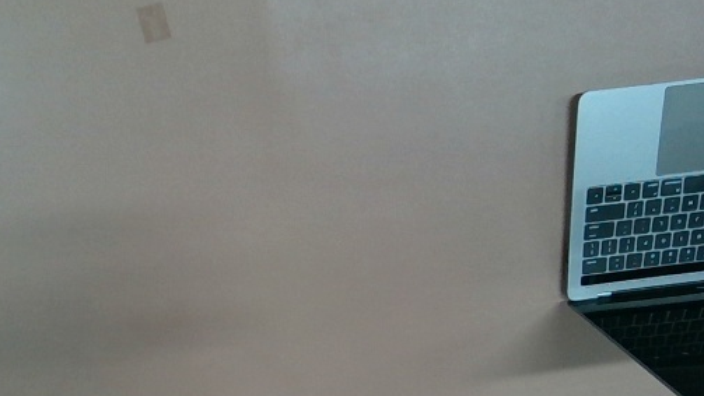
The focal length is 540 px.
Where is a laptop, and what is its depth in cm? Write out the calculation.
Position in the image: (647, 231)
Edge pixels: (645, 86), (645, 367)
Size in the image = 367 − 86 = 281 px
True size ≈ 26.1 cm
Depth = focal length × true size / size in the image = 540 × 26.1 / 281 = 50.2 cm
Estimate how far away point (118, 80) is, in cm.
48.2
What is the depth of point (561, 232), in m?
0.547
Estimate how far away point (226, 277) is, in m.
0.545
